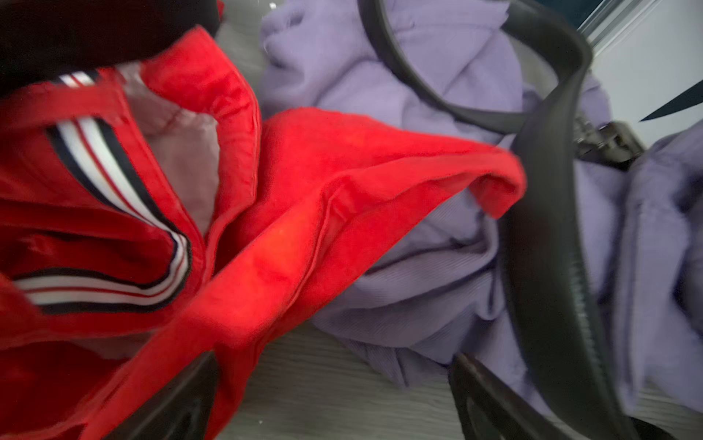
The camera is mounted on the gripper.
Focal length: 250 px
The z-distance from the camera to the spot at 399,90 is 17.9 cm.
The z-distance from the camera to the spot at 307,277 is 11.2 cm.
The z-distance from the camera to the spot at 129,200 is 11.0 cm.
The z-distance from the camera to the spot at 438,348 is 14.8 cm.
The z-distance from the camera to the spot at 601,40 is 32.6 cm.
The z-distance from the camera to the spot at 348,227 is 12.8 cm.
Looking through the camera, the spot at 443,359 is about 14.8 cm away.
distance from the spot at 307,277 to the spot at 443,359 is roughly 10.0 cm
